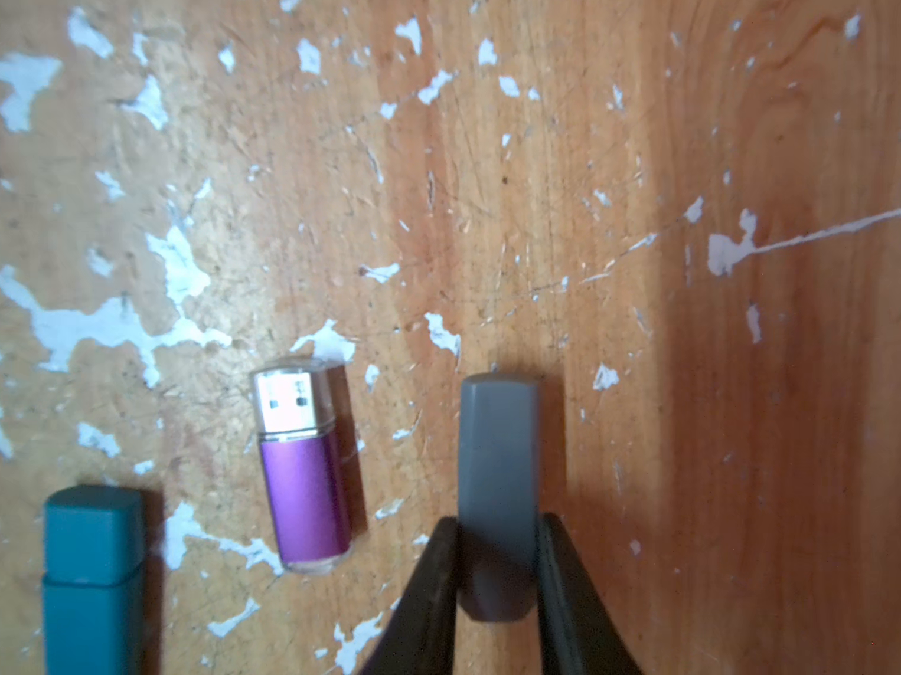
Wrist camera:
Considering the capped teal drive at (95,573) and the purple drive at (305,494), the one nearest the gripper tips turns out to be the purple drive.
The gap from the gripper tips to the grey usb drive at (499,456) is around 2 cm.
